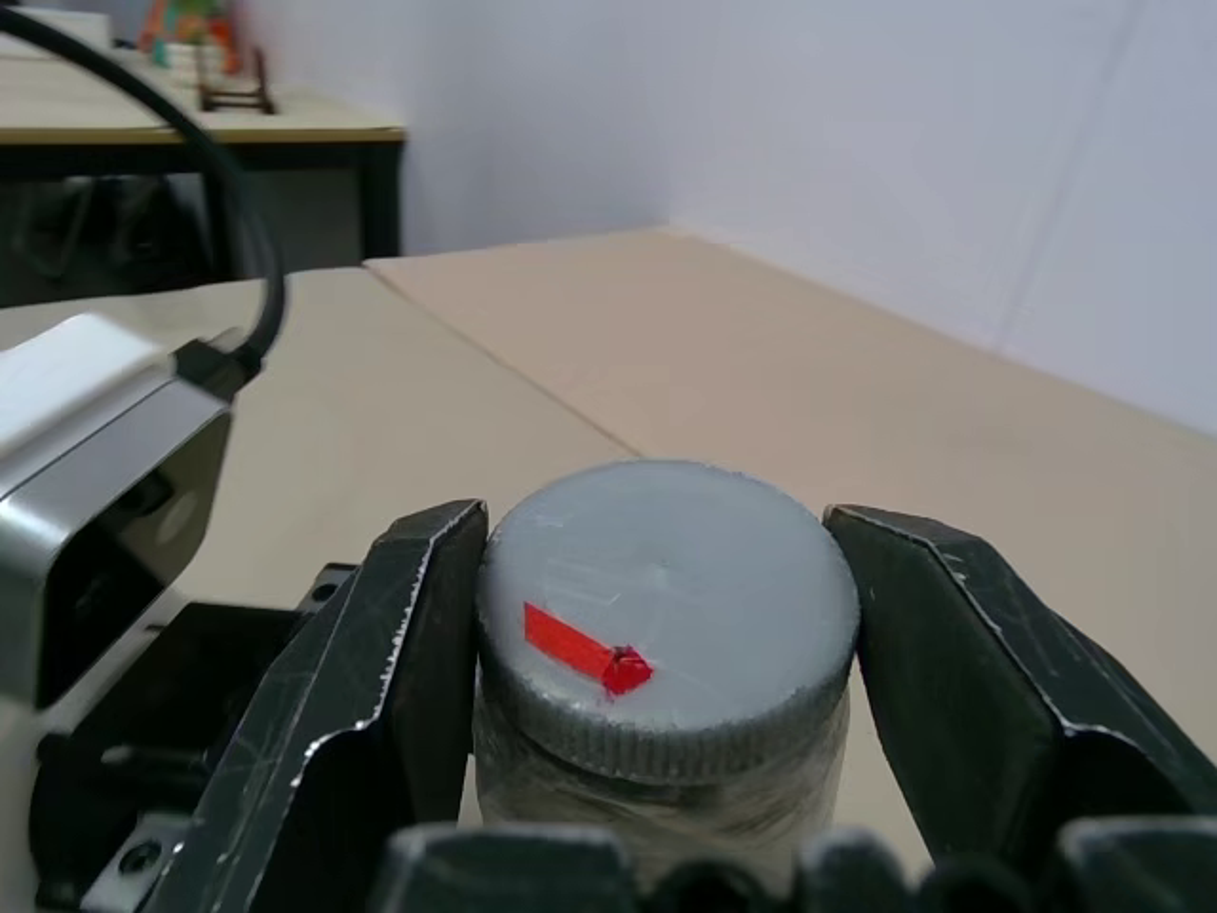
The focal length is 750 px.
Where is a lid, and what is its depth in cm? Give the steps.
Location: (666, 590)
Opposite edges: (480, 621), (856, 621)
Size in pixels = 856 - 480 = 376 px
Actual size ≈ 4.3 cm
Distance from the camera = focal length * actual size / size in pixels = 750 * 4.3 / 376 = 8.6 cm
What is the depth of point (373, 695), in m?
0.060
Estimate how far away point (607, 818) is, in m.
0.079
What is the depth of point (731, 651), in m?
0.081
